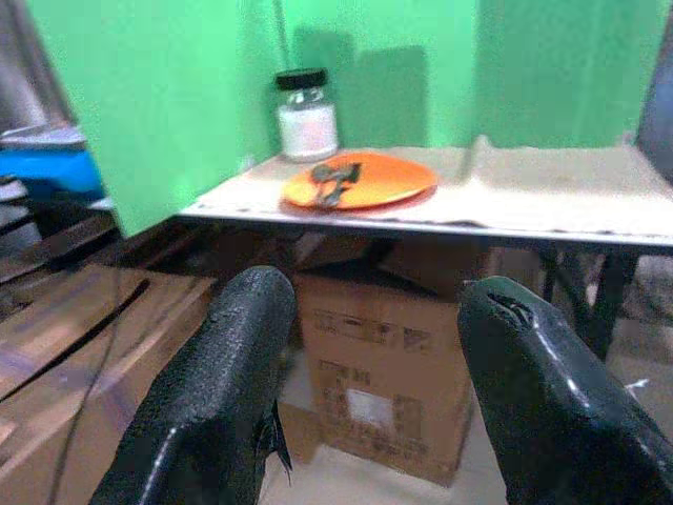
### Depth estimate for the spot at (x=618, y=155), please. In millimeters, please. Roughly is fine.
641

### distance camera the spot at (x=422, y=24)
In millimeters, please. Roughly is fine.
703

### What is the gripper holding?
Nothing, it is empty.

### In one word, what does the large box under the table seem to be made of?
Cardboard

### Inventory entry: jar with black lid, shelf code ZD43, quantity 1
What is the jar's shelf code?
The jar's shelf code is ZD43.

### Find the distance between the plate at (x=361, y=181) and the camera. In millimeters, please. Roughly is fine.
642

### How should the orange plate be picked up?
Grip it by the rim and keep it level so the items on it don't slide off.

